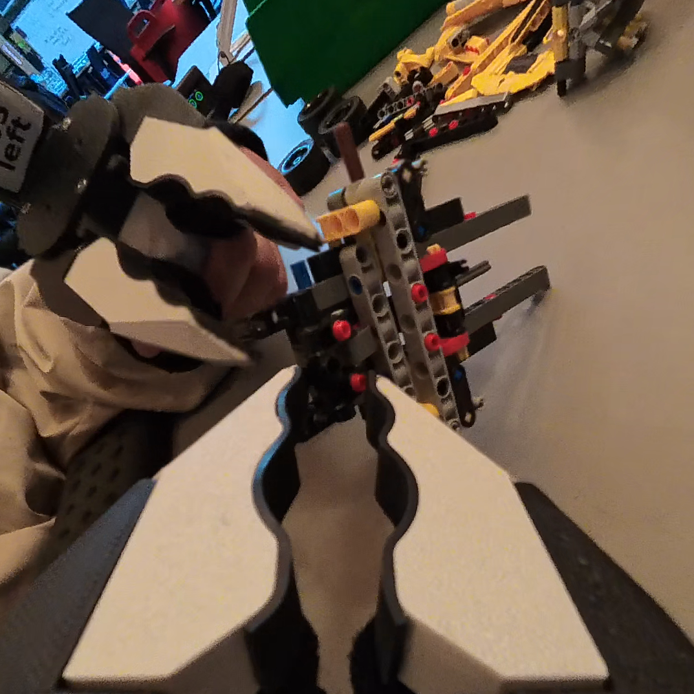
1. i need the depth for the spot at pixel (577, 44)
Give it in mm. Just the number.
301
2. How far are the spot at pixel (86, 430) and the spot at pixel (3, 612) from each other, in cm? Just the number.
12.8
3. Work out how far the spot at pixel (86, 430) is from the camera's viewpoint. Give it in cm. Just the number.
36.7
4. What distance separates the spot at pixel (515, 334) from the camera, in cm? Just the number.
22.8
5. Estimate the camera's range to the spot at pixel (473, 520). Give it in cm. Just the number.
8.3
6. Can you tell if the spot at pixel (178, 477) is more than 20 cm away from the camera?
no
